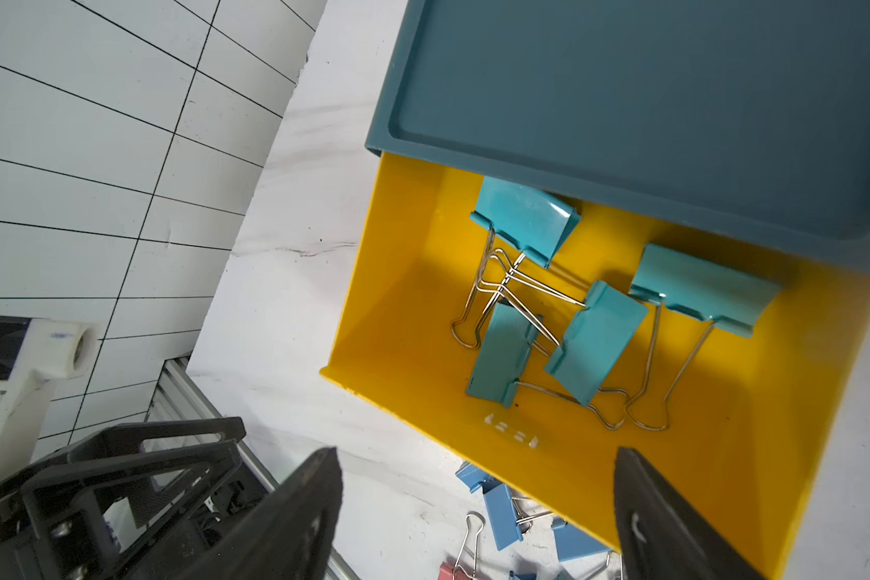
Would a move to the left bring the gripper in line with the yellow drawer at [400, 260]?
Yes
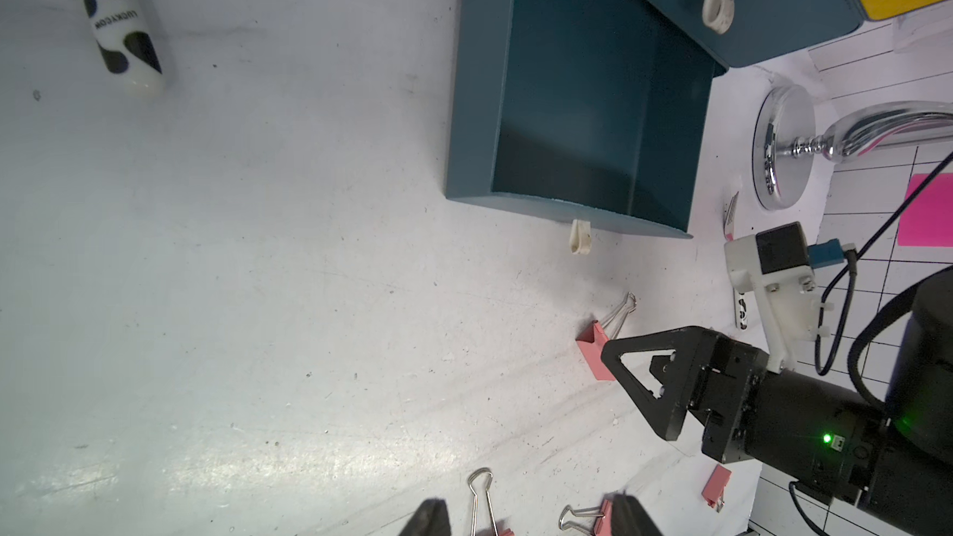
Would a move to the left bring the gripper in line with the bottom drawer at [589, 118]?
No
